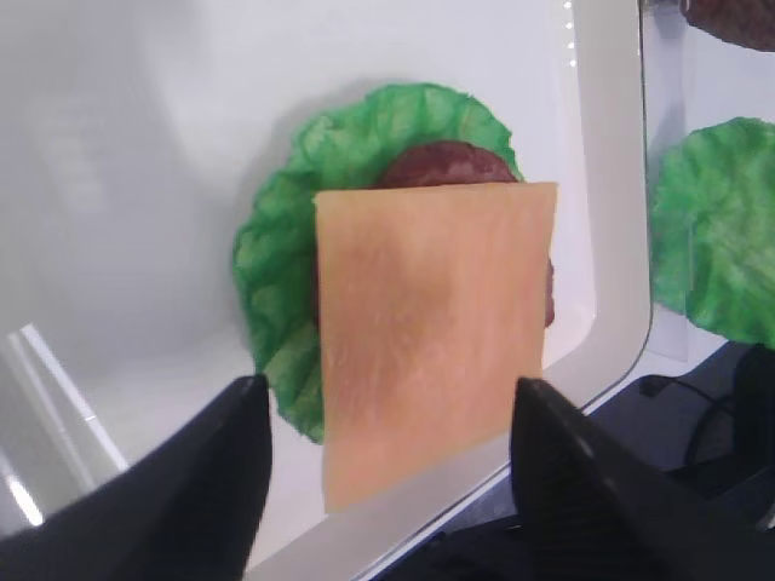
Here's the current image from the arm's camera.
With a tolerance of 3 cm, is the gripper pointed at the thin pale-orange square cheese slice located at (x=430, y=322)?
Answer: Yes.
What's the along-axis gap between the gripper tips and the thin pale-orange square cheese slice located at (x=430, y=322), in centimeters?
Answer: 4.3 cm.
